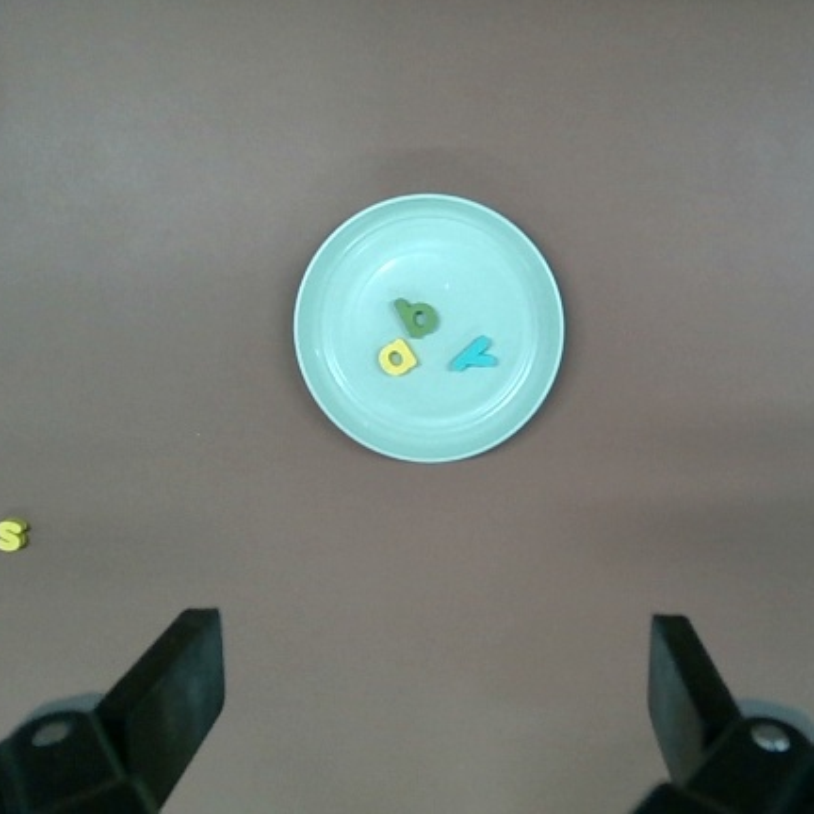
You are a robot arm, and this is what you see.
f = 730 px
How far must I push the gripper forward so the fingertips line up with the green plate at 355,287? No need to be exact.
~40 centimeters
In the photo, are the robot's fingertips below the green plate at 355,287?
yes
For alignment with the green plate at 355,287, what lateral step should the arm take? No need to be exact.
9 centimeters left
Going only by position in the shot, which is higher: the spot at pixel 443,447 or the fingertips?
the spot at pixel 443,447
